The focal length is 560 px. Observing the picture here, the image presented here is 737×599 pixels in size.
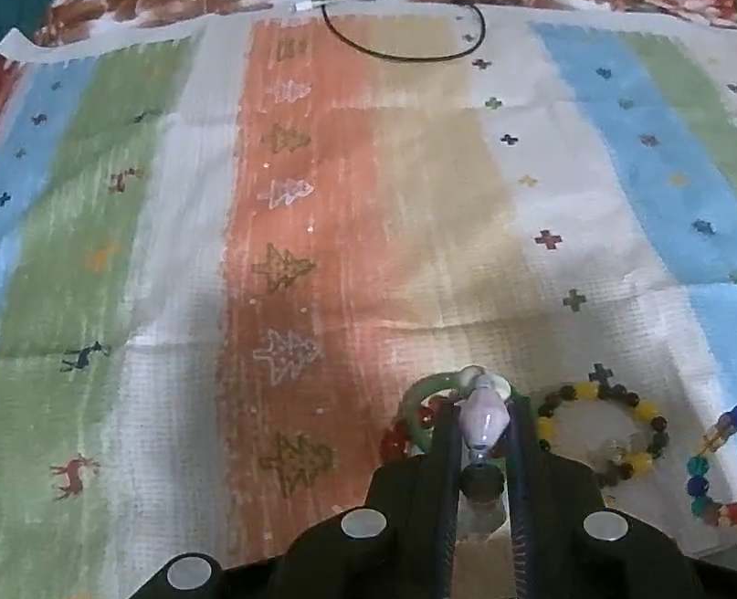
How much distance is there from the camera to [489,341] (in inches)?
13.57

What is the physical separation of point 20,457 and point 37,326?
0.10 metres

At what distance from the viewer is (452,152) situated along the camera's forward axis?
447 mm

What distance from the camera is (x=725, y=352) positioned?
32.8cm

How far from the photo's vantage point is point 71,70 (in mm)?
539

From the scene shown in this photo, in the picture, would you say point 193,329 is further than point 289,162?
No

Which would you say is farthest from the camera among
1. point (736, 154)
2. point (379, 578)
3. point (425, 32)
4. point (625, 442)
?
point (425, 32)

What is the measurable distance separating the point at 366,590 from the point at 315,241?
33.1 cm

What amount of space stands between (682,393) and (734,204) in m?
0.22

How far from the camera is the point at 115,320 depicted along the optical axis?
351 millimetres

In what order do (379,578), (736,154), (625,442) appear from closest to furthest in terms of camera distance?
1. (379,578)
2. (625,442)
3. (736,154)

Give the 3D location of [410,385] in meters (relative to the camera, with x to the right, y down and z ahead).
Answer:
(0.024, 0.051, 0.328)

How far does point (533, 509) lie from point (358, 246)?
0.32 metres

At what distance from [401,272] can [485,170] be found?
124mm

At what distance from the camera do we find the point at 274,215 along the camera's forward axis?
0.40 metres

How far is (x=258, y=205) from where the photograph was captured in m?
0.41

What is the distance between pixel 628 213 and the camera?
40.6 centimetres

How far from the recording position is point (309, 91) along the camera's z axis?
490 mm

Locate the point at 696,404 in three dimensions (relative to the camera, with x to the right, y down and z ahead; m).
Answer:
(0.204, 0.069, 0.308)

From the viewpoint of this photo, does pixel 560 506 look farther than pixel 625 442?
No

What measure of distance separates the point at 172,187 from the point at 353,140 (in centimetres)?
15.4

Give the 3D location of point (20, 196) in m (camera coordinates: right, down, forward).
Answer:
(-0.315, -0.085, 0.426)

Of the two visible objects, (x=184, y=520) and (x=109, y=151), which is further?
(x=109, y=151)
